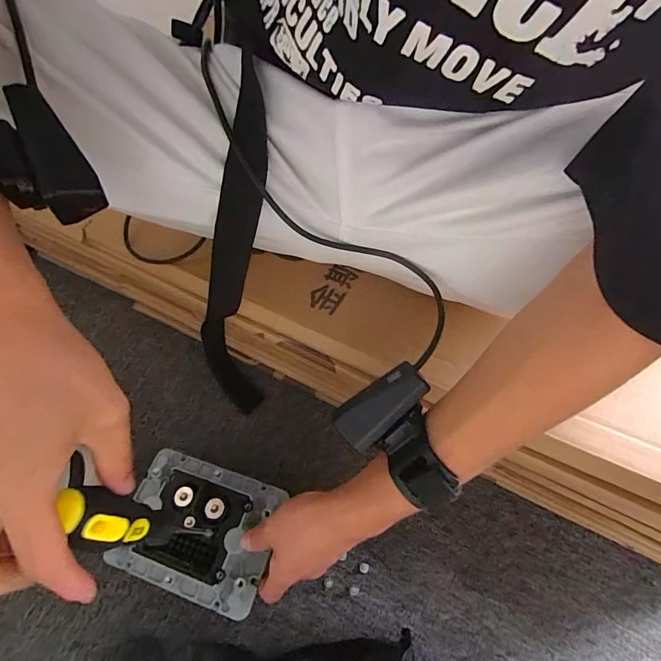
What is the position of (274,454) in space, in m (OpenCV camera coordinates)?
(-0.066, 0.148, 0.482)

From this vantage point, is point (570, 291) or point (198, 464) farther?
point (198, 464)

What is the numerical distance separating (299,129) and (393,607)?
0.433 meters

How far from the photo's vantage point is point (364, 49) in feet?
0.629

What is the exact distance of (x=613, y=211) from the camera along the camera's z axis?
0.709 feet

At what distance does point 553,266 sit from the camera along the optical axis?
0.900 ft

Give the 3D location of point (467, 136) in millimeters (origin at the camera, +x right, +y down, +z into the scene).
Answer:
(93, -132, 276)

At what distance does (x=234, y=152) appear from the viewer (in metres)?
0.305

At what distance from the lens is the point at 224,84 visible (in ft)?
1.034

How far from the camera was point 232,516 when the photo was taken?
0.389m

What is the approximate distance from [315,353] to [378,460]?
147 mm

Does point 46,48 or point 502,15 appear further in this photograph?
point 46,48

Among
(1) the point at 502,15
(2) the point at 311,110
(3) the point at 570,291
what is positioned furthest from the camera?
(2) the point at 311,110

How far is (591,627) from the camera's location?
0.379 m

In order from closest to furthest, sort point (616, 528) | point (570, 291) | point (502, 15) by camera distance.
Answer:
point (502, 15) → point (570, 291) → point (616, 528)

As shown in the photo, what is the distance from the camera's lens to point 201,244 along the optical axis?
1.533ft

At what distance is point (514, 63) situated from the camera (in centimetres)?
16.7

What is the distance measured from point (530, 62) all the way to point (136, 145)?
0.246 meters

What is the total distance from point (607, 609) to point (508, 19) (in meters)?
0.487

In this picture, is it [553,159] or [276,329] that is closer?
[553,159]

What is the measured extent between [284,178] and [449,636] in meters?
0.435

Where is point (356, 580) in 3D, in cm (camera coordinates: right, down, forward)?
(2.6, 25.0, 40.6)

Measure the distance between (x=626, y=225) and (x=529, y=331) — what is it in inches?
2.90
